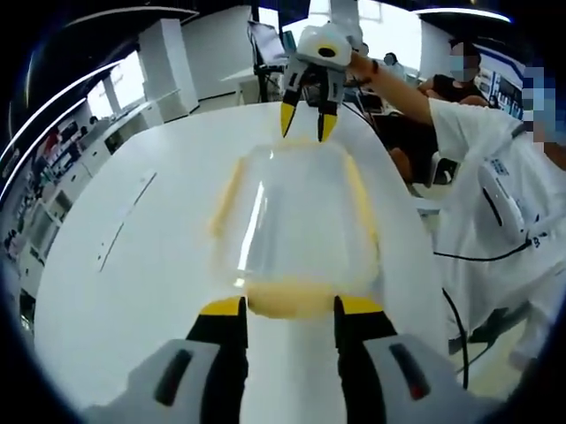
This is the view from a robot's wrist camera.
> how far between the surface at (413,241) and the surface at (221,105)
Approx. 409.3 centimetres
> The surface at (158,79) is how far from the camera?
Approx. 242.0 centimetres
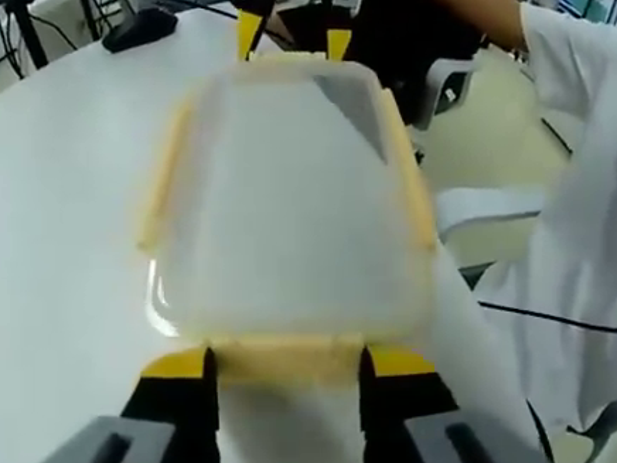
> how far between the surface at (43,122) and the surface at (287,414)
Approx. 32.4 centimetres
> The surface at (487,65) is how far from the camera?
Approx. 184.2 centimetres
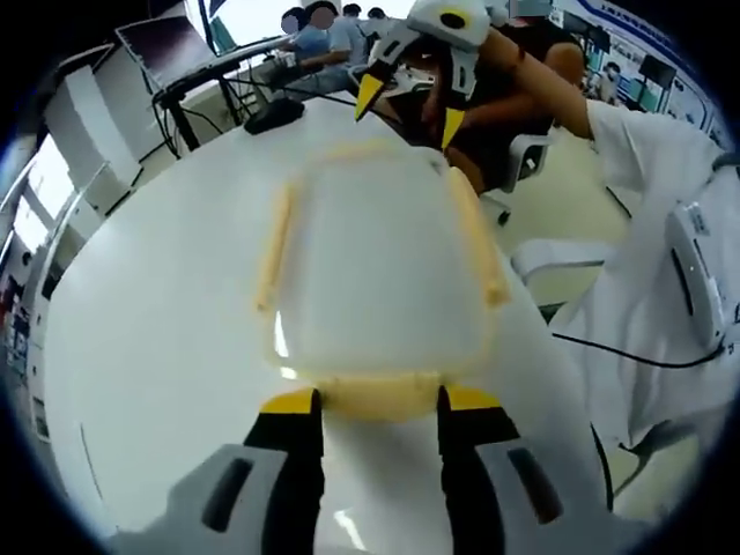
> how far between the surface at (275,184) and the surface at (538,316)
Approx. 25.5 centimetres
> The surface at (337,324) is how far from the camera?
Approx. 14.5 centimetres
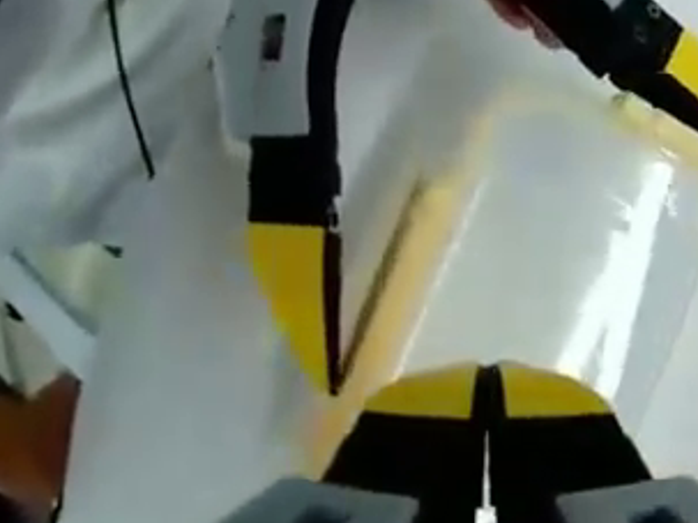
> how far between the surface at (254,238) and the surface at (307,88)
Approx. 4.0 centimetres
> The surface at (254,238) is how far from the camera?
Approx. 12.1 centimetres
